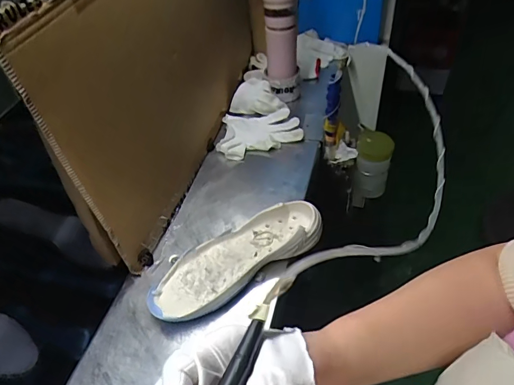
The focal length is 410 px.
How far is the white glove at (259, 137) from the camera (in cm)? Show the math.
Endpoints: (215, 146), (303, 134)
True span ≈ 18.5 cm
Span in the image = √((303 - 215)² + (146 - 134)²) = 89 px
Distance = focal length × true span / span in the image = 410 × 18.5 / 89 = 85.2 cm
